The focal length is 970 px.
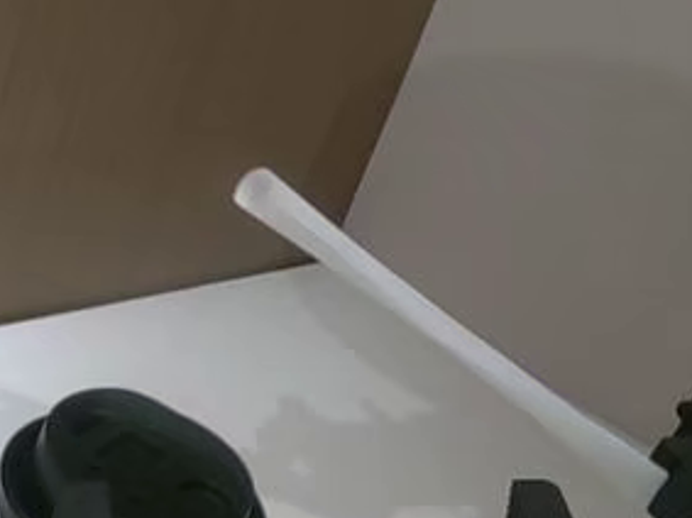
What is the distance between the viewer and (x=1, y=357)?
20.58 inches

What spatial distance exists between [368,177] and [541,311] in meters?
0.197

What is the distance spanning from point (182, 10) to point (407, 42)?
0.314 m

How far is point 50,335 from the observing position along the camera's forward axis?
0.566m

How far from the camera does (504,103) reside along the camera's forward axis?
2.638 feet

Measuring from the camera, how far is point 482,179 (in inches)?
32.52

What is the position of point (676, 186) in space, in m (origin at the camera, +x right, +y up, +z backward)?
(0.246, 0.053, -0.746)

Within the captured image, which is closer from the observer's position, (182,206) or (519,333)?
(182,206)

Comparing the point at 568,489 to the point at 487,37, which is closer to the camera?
the point at 568,489

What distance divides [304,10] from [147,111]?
0.157 meters

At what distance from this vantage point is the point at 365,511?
20.06 inches

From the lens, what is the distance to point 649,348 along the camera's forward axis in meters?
0.779

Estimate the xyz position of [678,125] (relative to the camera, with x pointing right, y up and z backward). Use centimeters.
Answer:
(24.4, 9.7, -73.7)

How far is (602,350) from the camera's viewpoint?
2.618 ft

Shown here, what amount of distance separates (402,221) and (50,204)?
0.385 m

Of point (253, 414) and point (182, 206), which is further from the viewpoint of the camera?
point (182, 206)

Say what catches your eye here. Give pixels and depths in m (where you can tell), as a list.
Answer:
- straw [436,313]
- cup [135,494]: 0.286 m

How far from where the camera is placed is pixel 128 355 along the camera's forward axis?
22.65 inches
